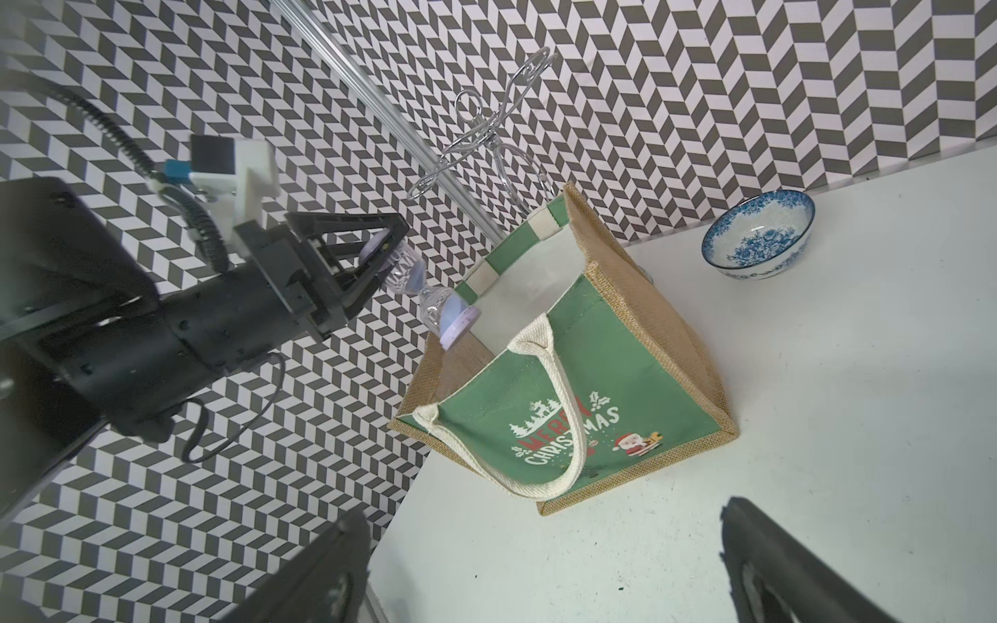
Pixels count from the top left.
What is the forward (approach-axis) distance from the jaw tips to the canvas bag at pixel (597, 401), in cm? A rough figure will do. Close to 19 cm.
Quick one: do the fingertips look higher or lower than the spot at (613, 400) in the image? In the image, the fingertips appear lower than the spot at (613, 400).
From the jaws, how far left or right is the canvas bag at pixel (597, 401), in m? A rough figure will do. Looks like 0.06 m to the right.
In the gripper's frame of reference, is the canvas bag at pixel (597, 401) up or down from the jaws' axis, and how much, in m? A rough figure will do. The gripper should go 0.11 m down.
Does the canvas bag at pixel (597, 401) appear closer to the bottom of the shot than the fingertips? No.
